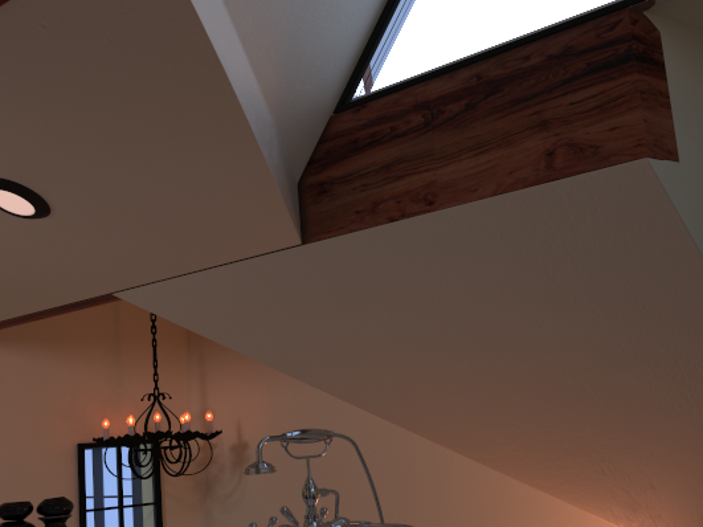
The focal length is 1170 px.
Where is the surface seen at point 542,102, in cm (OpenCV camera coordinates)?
(46, -39, 282)

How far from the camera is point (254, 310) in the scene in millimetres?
3798

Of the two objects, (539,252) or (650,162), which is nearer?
(650,162)

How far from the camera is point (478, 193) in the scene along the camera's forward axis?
9.70 feet

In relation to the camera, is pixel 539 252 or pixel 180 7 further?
pixel 539 252

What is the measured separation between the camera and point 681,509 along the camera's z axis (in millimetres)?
3224

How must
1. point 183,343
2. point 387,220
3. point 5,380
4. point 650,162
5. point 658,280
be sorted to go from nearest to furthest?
point 650,162, point 658,280, point 387,220, point 5,380, point 183,343

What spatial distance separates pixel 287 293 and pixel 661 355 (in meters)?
1.22

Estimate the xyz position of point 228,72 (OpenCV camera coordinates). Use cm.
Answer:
(-30, -46, 284)

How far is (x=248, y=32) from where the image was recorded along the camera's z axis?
298 centimetres

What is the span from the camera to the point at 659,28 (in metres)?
2.73

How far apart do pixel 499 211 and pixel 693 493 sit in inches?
37.6

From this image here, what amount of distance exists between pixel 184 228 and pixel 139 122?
54 cm

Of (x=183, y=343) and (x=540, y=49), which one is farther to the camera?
(x=183, y=343)

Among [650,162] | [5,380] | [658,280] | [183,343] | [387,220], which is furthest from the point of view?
[183,343]

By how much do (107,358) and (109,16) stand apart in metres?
3.40

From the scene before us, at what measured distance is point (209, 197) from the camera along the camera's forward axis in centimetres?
340

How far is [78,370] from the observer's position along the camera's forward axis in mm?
5800

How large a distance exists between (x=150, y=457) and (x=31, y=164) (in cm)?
243

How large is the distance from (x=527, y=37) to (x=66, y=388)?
11.8ft

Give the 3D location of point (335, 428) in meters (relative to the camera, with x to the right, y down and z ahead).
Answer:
(-0.07, 0.74, 5.34)

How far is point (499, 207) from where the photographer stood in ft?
9.59

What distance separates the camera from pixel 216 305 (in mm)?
3906
